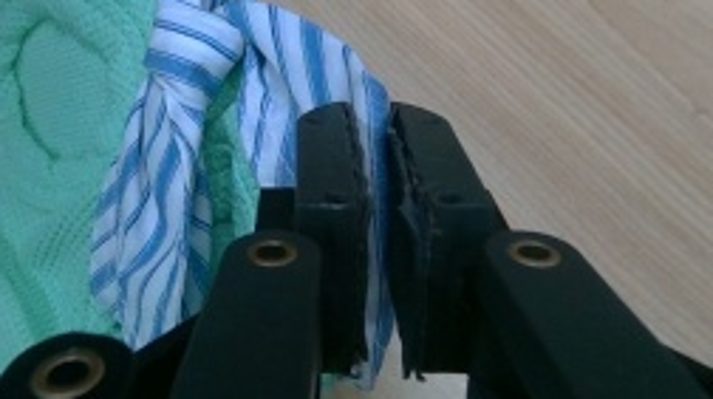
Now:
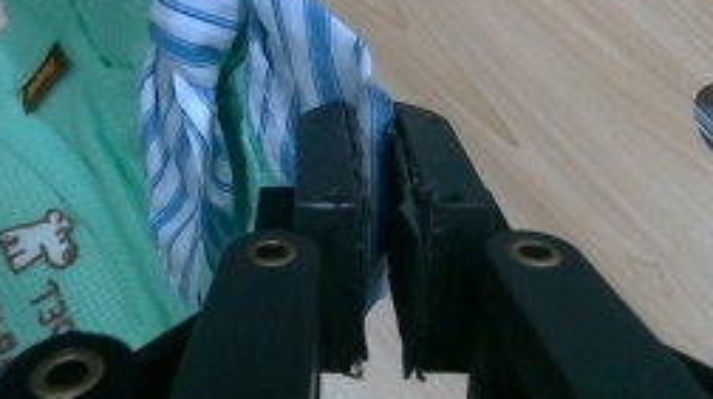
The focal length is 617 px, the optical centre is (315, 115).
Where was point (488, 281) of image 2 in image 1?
on the gripper
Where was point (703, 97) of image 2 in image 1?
out of view
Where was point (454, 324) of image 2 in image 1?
on the gripper
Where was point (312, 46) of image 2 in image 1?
moved
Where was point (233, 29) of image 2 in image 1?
moved
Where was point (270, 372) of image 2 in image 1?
on the gripper
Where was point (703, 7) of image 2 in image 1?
out of view
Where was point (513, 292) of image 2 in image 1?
on the gripper
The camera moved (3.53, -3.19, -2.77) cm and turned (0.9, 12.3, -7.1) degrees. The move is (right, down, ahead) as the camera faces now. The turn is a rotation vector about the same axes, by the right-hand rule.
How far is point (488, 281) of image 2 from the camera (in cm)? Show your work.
In image 1: it moves with the camera, so can't triangulate
Depth by eye: about 6.7 cm
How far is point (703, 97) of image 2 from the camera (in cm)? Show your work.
In image 1: out of view, so can't triangulate
Depth by eye: about 29.6 cm
